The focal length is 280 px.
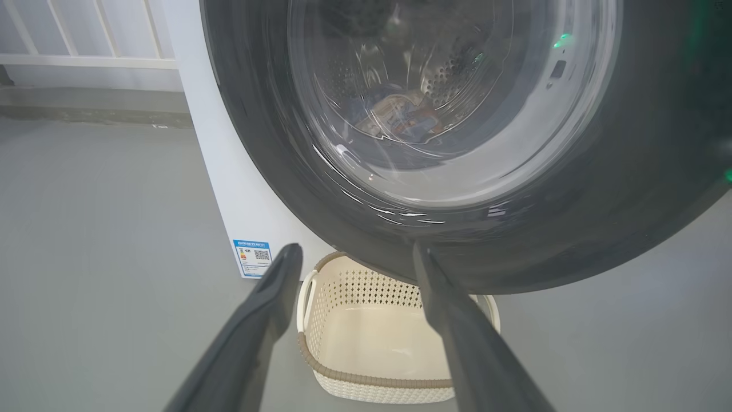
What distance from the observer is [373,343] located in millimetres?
512

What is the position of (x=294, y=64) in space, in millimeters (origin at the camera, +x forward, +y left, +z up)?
(333, 85, 163)

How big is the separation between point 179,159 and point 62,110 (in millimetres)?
570

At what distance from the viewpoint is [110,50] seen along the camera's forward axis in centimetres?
92.7

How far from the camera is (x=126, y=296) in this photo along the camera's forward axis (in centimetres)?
53.7

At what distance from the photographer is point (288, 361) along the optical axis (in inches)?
18.69

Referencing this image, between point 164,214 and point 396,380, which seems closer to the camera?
point 396,380

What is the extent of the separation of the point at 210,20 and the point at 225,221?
1.039 ft

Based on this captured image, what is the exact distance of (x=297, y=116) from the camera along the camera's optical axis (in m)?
0.355

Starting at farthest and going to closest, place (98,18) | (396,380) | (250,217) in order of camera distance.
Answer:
(98,18), (250,217), (396,380)

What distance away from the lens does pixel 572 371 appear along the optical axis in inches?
19.15

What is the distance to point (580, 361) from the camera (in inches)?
19.79

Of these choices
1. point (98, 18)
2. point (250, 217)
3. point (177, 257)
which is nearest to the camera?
point (250, 217)

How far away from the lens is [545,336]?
0.542m

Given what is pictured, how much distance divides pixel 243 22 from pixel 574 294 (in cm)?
81.7

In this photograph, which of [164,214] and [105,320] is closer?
[105,320]

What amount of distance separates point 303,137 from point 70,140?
1100 mm

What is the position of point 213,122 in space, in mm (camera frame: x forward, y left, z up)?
(377, 209, 105)

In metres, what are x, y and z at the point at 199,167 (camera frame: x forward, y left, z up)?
(0.851, 0.512, 0.096)

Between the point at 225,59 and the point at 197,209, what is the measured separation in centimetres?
54.7

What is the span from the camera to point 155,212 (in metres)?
0.708

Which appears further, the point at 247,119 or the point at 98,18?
the point at 98,18

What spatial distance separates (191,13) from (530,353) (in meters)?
0.738
